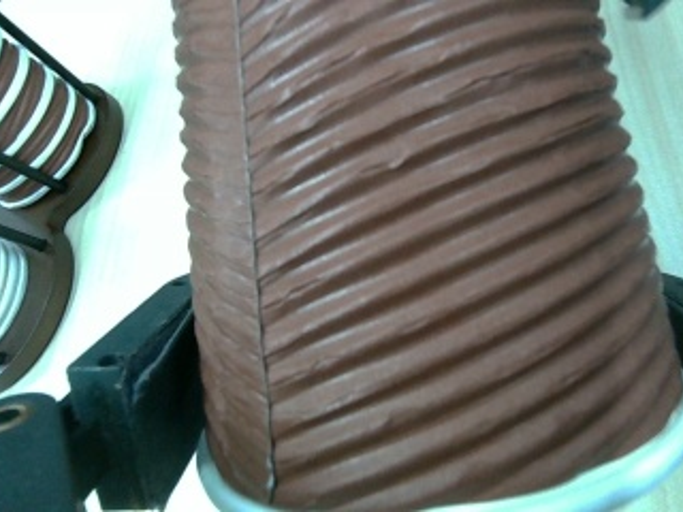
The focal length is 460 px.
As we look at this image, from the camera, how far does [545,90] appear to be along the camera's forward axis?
0.05 metres

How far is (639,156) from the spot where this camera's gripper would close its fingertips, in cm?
10.4

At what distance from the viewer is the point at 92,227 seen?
0.946ft

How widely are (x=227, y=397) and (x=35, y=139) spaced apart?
0.893 feet

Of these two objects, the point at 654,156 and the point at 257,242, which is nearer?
the point at 257,242

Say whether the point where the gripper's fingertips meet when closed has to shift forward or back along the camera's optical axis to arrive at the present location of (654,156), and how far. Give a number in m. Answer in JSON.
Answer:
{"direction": "forward", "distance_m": 0.040}

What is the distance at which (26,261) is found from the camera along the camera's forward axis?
280 millimetres

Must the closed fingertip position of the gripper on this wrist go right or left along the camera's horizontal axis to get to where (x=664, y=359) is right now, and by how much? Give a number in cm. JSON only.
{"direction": "right", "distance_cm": 2.4}

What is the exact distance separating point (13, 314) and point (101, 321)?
0.169 feet

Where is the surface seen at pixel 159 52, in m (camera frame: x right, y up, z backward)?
(-0.123, 0.138, -0.326)

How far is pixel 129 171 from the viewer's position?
0.29 m

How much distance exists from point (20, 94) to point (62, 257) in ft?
0.29

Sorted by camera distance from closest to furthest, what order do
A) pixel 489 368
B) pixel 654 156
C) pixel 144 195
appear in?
pixel 489 368
pixel 654 156
pixel 144 195

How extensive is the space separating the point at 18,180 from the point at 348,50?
0.965 feet

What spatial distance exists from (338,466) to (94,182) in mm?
294

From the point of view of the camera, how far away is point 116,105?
12.41 inches

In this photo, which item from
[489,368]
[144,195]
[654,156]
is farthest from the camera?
[144,195]

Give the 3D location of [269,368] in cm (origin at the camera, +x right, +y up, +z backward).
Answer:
(-0.8, -1.3, -5.7)

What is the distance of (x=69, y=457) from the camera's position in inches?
2.26

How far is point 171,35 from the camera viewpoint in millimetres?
327

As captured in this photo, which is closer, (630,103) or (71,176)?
(630,103)

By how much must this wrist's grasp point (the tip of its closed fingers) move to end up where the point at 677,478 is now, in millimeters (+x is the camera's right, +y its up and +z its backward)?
(73, -55, -7)

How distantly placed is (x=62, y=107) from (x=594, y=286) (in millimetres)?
312

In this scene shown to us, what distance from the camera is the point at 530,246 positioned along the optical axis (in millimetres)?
52

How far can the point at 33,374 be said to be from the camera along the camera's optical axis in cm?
26.4

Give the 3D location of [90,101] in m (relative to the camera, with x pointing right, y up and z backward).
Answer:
(-0.158, 0.098, -0.309)

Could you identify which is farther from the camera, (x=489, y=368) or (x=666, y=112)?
(x=666, y=112)
